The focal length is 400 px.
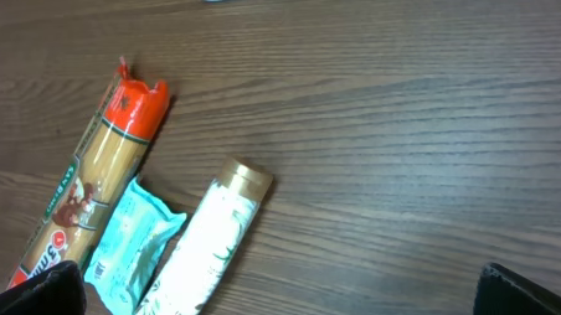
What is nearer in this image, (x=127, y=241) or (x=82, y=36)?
(x=127, y=241)

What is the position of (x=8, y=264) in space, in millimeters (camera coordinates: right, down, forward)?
(-337, 133, 499)

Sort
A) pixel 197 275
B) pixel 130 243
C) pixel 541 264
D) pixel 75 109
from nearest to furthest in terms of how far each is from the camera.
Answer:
pixel 541 264 < pixel 197 275 < pixel 130 243 < pixel 75 109

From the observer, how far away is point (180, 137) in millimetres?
436

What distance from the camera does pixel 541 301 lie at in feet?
0.24

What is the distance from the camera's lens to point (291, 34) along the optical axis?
1.332ft

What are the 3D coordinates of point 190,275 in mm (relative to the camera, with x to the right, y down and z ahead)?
(-80, 105, 361)

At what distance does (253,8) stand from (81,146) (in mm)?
244

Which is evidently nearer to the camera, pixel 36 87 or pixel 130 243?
pixel 130 243

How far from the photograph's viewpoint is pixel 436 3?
1.181 ft

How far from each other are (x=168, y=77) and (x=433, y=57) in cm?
28.2

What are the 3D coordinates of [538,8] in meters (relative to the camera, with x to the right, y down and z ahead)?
(0.217, -0.126, 0.331)

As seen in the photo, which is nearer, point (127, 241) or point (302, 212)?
point (302, 212)

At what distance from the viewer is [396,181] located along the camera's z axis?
353 millimetres

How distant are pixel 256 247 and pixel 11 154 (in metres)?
0.37

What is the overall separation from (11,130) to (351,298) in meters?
0.48

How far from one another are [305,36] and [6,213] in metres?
0.44

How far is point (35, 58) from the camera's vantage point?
0.53 meters

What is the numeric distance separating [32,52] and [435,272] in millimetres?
558

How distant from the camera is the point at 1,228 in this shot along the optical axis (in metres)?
0.51

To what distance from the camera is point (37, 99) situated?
1.704 feet

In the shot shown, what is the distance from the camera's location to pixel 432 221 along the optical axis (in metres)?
0.34

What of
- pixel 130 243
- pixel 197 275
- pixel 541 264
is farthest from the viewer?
pixel 130 243
